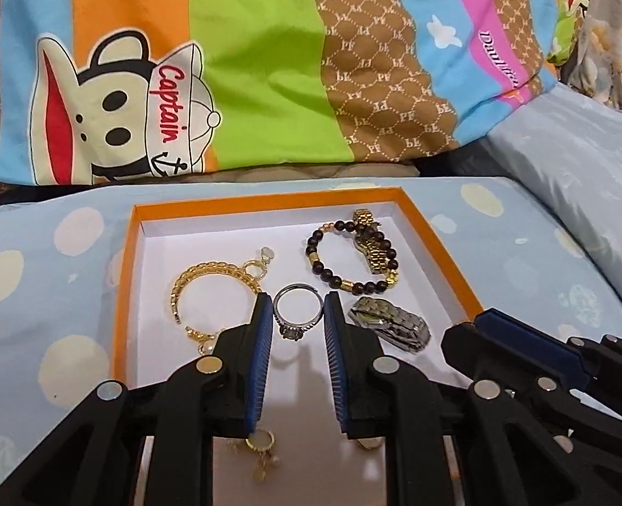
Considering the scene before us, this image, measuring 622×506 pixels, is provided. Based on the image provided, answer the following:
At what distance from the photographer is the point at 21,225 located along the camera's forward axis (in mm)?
213

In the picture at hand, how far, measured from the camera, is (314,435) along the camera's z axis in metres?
0.159

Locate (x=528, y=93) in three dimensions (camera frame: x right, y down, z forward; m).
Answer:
(0.395, -0.268, 0.451)

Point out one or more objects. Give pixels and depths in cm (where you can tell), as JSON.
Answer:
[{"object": "orange box", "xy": [451, 280], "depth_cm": 21.5}, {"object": "ring", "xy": [295, 309]}]

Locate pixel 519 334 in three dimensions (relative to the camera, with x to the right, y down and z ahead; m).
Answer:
(0.084, 0.035, 0.114)

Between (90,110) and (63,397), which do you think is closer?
(63,397)

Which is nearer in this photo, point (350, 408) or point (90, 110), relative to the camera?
point (350, 408)

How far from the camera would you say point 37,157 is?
25.3cm

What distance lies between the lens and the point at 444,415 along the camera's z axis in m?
0.070

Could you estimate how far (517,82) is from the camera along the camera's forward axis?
1.386 feet

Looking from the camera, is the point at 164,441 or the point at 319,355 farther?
the point at 319,355

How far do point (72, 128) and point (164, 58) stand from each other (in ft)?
0.398

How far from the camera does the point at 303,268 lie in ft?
0.762

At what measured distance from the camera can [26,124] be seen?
0.236 meters

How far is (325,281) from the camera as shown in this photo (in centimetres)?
22.8

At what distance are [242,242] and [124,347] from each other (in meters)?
0.116

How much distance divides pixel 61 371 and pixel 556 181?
1.596ft

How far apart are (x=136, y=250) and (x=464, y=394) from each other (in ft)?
0.675
